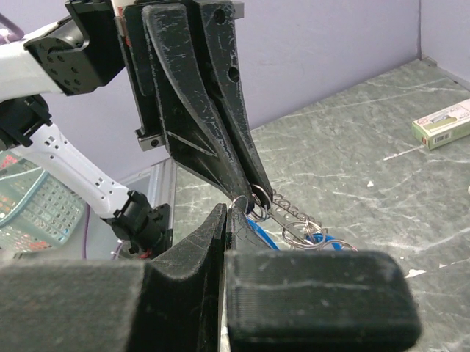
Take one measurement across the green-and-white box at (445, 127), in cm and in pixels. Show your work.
True span ≈ 6.2 cm
Edges: (439, 110), (451, 140)
Span in pixels = sqrt((451 - 439)^2 + (140 - 110)^2) = 32 px
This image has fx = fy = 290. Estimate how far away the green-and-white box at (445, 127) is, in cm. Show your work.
Depth = focal length * true span / span in pixels = 290 * 6.2 / 32 = 56.2 cm
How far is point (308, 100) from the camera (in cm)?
80.8
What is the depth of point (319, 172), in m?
0.61
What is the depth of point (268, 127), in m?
0.80
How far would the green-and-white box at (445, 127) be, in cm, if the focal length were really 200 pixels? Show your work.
Depth = focal length * true span / span in pixels = 200 * 6.2 / 32 = 38.8 cm
